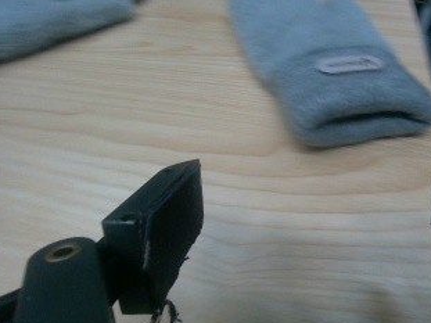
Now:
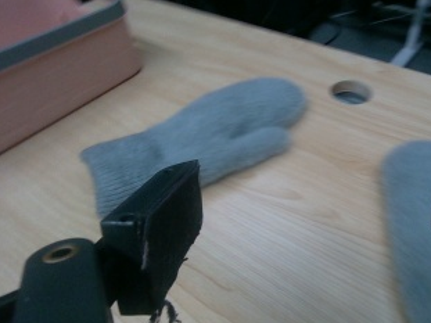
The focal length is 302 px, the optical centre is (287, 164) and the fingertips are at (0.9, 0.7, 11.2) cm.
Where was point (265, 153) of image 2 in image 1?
[103, 14]
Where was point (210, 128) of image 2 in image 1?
out of view
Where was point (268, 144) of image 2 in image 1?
[104, 4]
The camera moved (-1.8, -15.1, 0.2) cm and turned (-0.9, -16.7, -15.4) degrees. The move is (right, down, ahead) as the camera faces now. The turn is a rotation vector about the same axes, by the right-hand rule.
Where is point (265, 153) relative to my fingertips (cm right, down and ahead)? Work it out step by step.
Same point in image 1: (103, 14)
Lens distortion: small
With the camera's turn undone = (103, 14) rotated by (0.9, 16.7, 15.4) degrees = (247, -5)
Parallax in y = -5 - 153 = -158 px
Pixels from centre = -5 - 164 = -169 px
Depth = (focal length * move down - pixels from centre * move ahead) / parallax = (302 * (-15.1) - (-169) * 0.2) / (-158) = (-4560.2 - (-33.8)) / (-158) = -4526.4 / (-158) = 28.6 cm
Right of the camera = (x - centre x) * depth / focal length = (265 - 287) * 28.6 / 302 = -2.1 cm
Down from the camera = (y - centre y) * depth / focal length = (153 - 164) * 28.6 / 302 = -1.0 cm
Offset = (right, down, depth) - fingertips = (-2.1, -1.0, 28.6) - (0.9, 0.7, 11.2) = (-3.0, -1.7, 17.4) cm
Between the fingers? no
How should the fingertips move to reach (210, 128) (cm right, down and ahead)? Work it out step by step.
Same point in image 1: out of view, so can't triangulate
Depth by eye ~ 29.0 cm
Right of the camera = (x - centre x) * depth / focal length = (210 - 287) * 29.0 / 302 = -7.4 cm
Down from the camera = (y - centre y) * depth / focal length = (128 - 164) * 29.0 / 302 = -3.5 cm
Offset = (right, down, depth) - fingertips = (-7.4, -3.5, 29.0) - (0.9, 0.7, 11.2) = (-8.3, -4.2, 17.8) cm
Between the fingers? no
